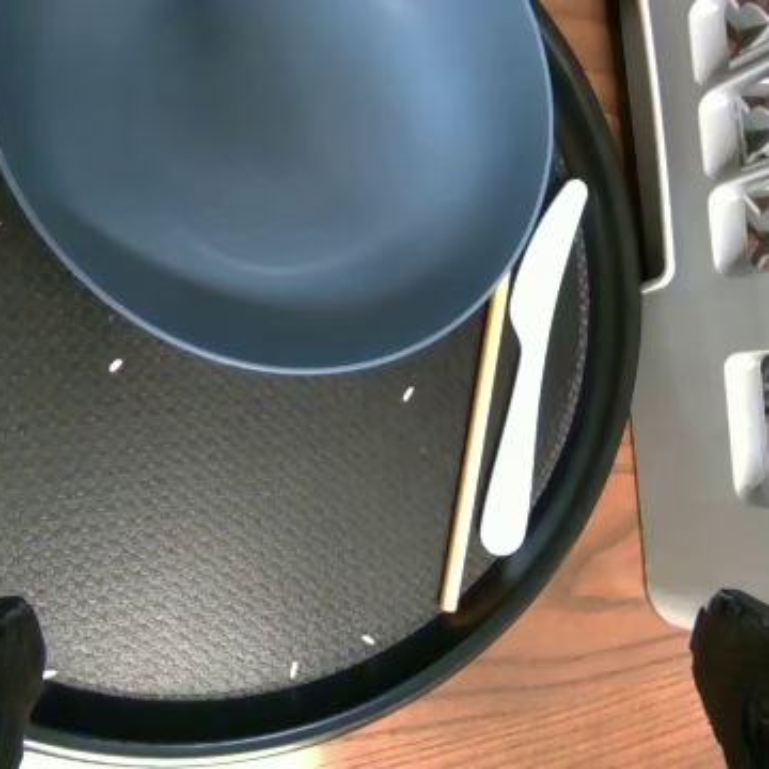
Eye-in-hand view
Given the gripper's current pointing direction, how far ahead of the fingertips is the plate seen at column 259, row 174, in centimeters? Leave out the unit.
Answer:
22
How far must the arm move sideways so the gripper is aligned with the plate, in centimeters?
Answer:
left 4
